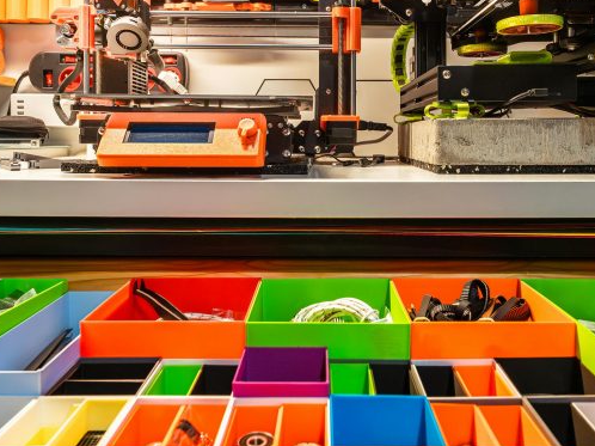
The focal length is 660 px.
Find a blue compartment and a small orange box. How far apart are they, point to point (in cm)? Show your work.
Blue compartment: pixel (23, 350), depth: about 42.9 cm
Small orange box: pixel (486, 334), depth: about 41.2 cm
Difference in the image plane: about 29.6 cm
Depth difference = 42.9 - 41.2 = 1.7 cm
Total distance = sqrt(difference in the image plane^2 + depth difference^2) = sqrt(29.6^2 + 1.7^2) = 29.6 cm
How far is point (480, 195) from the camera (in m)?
0.479
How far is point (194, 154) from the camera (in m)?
0.503
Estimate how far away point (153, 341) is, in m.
0.420
